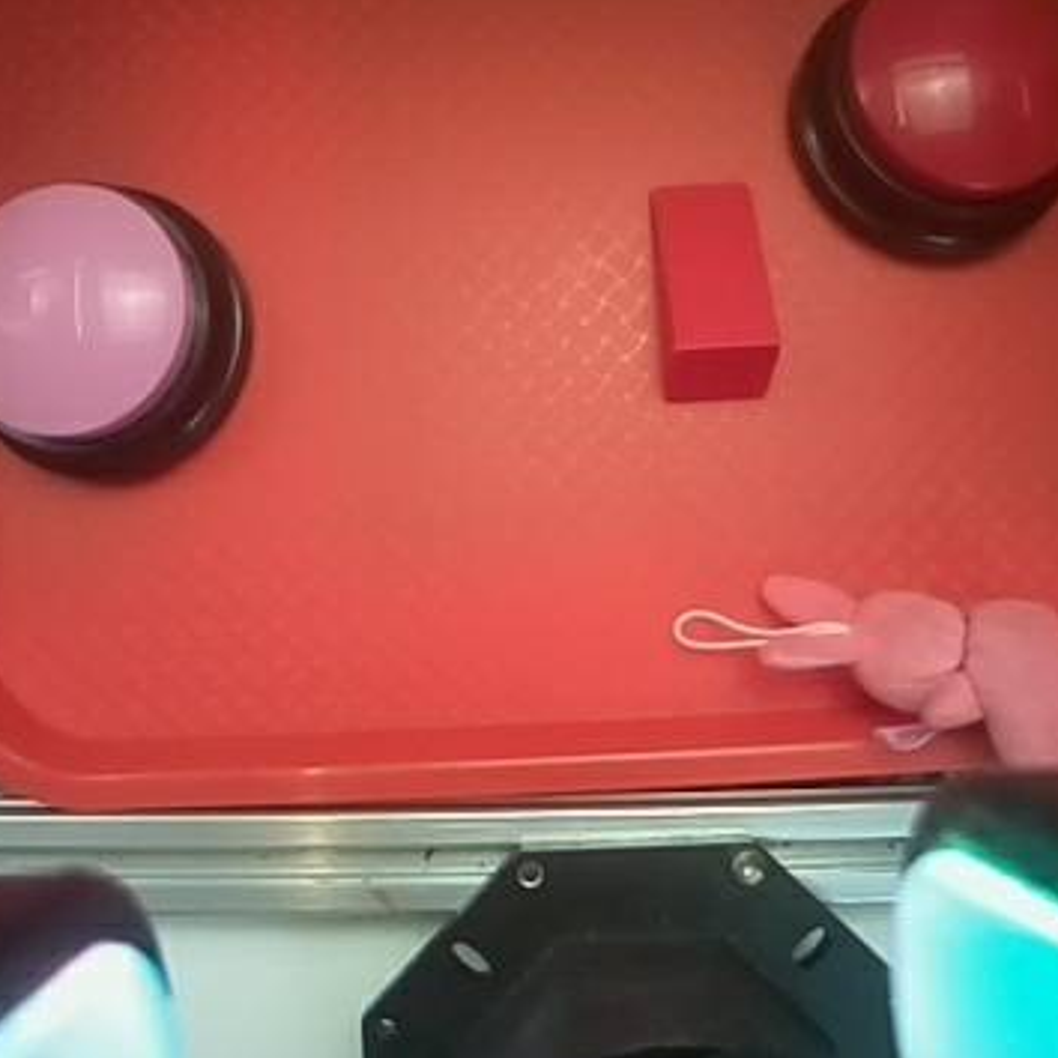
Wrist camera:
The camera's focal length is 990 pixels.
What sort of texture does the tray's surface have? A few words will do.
Embossed crisscross, woven-looking pattern

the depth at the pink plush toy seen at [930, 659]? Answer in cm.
Approx. 26.3 centimeters

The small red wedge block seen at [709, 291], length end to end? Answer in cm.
Approx. 6.3 centimeters

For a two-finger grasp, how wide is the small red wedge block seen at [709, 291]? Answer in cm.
Approx. 3.2 centimeters

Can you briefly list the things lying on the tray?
Two domed buttons, a block, a plush toy

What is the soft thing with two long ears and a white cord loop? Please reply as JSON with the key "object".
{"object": "pink plush bunny"}

